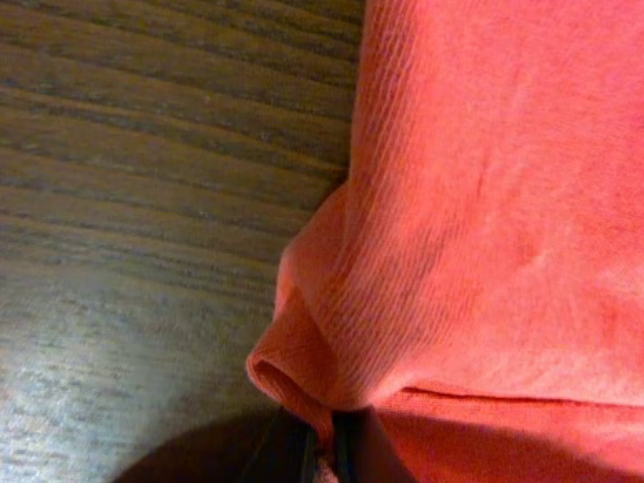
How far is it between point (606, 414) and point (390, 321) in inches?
2.45

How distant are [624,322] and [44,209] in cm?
12.1

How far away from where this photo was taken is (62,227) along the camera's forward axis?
87 mm

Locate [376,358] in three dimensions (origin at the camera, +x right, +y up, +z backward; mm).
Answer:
(11, -23, -89)

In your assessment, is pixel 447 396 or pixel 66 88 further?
pixel 447 396

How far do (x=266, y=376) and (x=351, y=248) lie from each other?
0.030m

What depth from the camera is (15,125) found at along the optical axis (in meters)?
0.081

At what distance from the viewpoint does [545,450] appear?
0.106m

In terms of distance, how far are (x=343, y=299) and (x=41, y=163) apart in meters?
0.062

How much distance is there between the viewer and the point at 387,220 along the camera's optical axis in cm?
8.4

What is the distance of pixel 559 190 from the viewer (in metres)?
0.087

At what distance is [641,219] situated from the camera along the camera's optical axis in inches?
3.52

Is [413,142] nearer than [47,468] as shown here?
Yes

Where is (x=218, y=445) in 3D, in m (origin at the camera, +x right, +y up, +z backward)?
(-0.024, -0.048, -0.105)

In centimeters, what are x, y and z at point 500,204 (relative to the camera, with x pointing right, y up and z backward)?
(3.5, 0.7, -8.7)

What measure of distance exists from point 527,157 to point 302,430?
6.5 centimetres

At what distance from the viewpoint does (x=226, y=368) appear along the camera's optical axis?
98 mm

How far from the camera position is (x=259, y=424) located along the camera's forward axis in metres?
0.103

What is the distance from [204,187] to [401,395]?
61mm

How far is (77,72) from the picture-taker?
78mm
